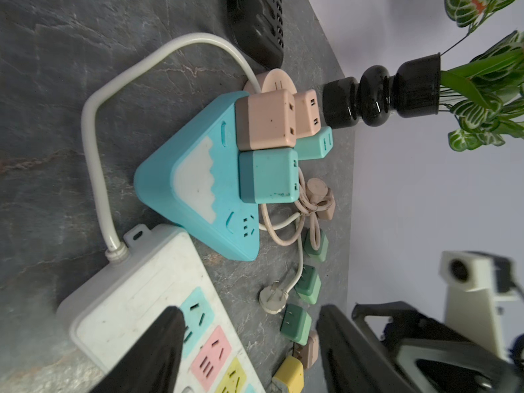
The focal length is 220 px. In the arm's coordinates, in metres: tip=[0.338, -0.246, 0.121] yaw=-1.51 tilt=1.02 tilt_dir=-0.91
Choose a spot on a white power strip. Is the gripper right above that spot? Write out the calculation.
White power strip: pixel (108, 313)
Where the gripper would land: (153, 281)
Gap right in the picture ≈ -0.025 m
Gap up in the picture ≈ -0.010 m
Picture right, in the arm's axes = (cos(yaw), sin(yaw)) = (cos(-1.51), sin(-1.51)) = (0.061, -0.998)
Picture up, in the arm's axes = (-sin(yaw), cos(yaw)) = (0.998, 0.061)
Move = gap right × picture right + gap up × picture up = -0.025 × (0.061, -0.998) + (-0.010) × (0.998, 0.061) = (-0.012, 0.024) m
New position = tip + move = (0.338, -0.246) + (-0.012, 0.024) = (0.326, -0.222) m
Length of the move = √((-0.012)² + 0.024²) = 0.027 m
Lined up (within 0.02 m)? 0.027 ≥ 0.02, so no
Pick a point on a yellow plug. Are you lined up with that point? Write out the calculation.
Yellow plug: pixel (287, 374)
Where the gripper would land: (153, 281)
Gap right in the picture ≈ 0.208 m
Gap up in the picture ≈ -0.176 m
Picture right, in the arm's axes = (cos(yaw), sin(yaw)) = (cos(-1.51), sin(-1.51)) = (0.061, -0.998)
Picture up, in the arm's axes = (-sin(yaw), cos(yaw)) = (0.998, 0.061)
Move = gap right × picture right + gap up × picture up = 0.208 × (0.061, -0.998) + (-0.176) × (0.998, 0.061) = (-0.163, -0.218) m
New position = tip + move = (0.338, -0.246) + (-0.163, -0.218) = (0.175, -0.464) m
Length of the move = √((-0.163)² + (-0.218)²) = 0.272 m
Lined up (within 0.02 m)? 0.272 ≥ 0.02, so no
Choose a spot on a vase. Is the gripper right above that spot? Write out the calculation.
Vase: pixel (407, 92)
Where the gripper would land: (153, 281)
Gap right in the picture ≈ 0.374 m
Gap up in the picture ≈ 0.212 m
Picture right, in the arm's axes = (cos(yaw), sin(yaw)) = (cos(-1.51), sin(-1.51)) = (0.061, -0.998)
Picture up, in the arm's axes = (-sin(yaw), cos(yaw)) = (0.998, 0.061)
Move = gap right × picture right + gap up × picture up = 0.374 × (0.061, -0.998) + 0.212 × (0.998, 0.061) = (0.234, -0.360) m
New position = tip + move = (0.338, -0.246) + (0.234, -0.360) = (0.572, -0.606) m
Length of the move = √(0.234² + (-0.360)²) = 0.429 m
Lined up (within 0.02 m)? 0.429 ≥ 0.02, so no
